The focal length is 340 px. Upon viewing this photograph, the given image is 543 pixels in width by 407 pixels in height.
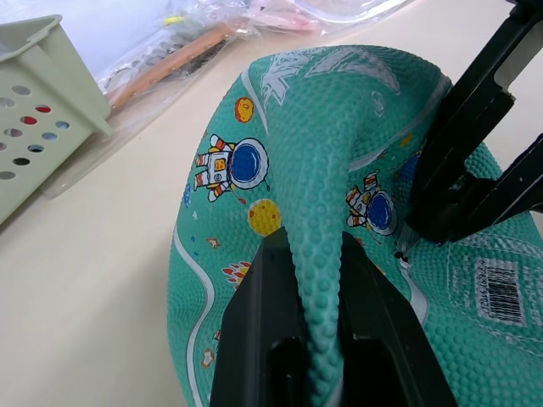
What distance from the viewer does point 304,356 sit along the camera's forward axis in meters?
0.055

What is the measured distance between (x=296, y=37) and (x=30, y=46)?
0.318m

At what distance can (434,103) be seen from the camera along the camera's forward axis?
11.5cm

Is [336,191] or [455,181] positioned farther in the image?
[455,181]

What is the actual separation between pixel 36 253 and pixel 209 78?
0.942ft

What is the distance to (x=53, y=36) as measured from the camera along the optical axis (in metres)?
0.309

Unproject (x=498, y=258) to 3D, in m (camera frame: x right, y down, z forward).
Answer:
(0.087, 0.022, 0.129)

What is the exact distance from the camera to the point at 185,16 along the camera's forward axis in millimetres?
535

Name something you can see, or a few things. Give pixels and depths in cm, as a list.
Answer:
- ball (322,143): 6.8 cm

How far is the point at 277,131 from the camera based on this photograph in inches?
2.98

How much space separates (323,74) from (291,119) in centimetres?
1.7

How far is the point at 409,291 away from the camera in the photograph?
0.375 feet

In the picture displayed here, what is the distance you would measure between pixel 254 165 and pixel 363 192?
4.4cm

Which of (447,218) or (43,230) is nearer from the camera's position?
(447,218)

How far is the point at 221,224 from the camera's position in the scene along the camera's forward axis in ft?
0.399

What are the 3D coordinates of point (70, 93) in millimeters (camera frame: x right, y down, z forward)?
(-198, -106, 329)

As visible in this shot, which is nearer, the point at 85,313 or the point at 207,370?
the point at 207,370

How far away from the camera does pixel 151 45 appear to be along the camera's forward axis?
1.712ft
